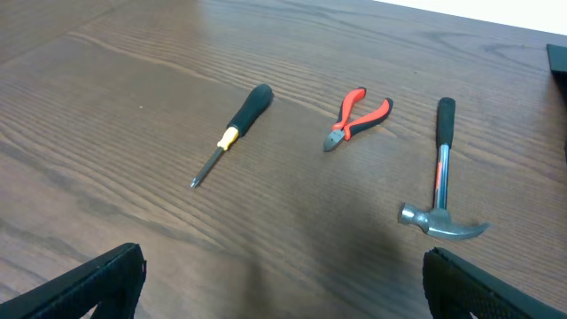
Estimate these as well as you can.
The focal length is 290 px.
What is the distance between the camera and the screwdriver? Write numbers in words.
thirty-two centimetres

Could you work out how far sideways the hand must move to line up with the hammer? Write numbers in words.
twelve centimetres to the right

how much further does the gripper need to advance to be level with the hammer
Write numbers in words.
eleven centimetres

